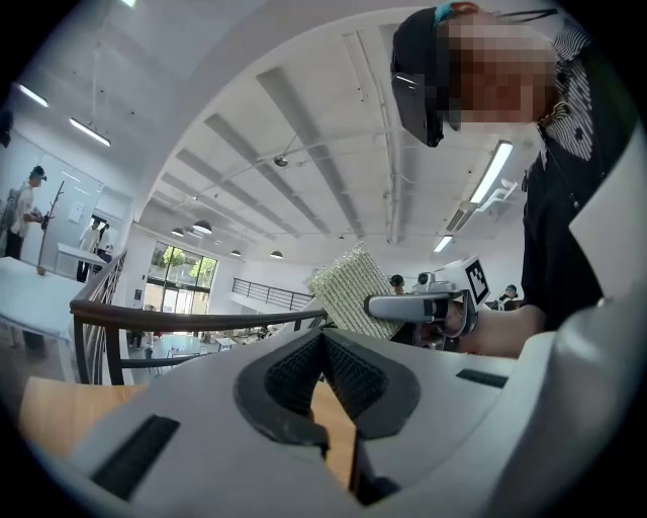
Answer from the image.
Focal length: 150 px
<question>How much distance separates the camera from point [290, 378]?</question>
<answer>2.8 inches</answer>
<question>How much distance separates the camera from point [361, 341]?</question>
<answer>3.4 inches</answer>
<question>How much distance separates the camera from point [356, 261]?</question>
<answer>7.3 inches</answer>
